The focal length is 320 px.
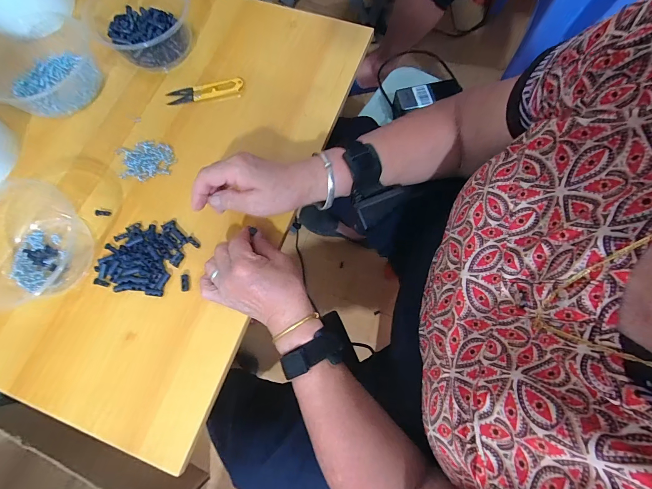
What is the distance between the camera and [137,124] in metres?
0.407

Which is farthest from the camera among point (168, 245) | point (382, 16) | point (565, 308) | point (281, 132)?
point (382, 16)

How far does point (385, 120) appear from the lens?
65.0 cm

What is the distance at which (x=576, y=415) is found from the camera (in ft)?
0.483

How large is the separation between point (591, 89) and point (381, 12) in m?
1.017

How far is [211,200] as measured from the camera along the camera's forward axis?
0.320 metres

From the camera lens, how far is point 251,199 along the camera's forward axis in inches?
11.65

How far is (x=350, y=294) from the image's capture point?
805 millimetres

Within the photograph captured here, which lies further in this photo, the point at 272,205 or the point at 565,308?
the point at 272,205

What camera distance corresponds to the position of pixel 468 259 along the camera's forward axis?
0.790ft

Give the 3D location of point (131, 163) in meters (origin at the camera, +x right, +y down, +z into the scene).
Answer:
(-0.238, -0.099, 0.388)

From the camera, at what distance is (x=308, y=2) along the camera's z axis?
960 millimetres

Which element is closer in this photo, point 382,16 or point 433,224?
point 433,224

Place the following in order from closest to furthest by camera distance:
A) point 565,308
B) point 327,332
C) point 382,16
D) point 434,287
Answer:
point 565,308 < point 434,287 < point 327,332 < point 382,16

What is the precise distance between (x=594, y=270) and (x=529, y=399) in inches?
3.04

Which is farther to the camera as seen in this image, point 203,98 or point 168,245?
point 203,98

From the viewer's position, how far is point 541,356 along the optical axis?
7.29 inches

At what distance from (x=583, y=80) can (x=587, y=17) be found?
0.611 meters

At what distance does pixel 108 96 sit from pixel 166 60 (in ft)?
0.298

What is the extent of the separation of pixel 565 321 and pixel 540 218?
6.9 cm

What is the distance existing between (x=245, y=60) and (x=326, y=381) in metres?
0.416

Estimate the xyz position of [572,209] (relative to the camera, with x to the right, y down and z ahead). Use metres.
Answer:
(0.149, -0.021, 0.191)

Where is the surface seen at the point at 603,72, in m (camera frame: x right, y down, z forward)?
(0.163, -0.101, 0.186)
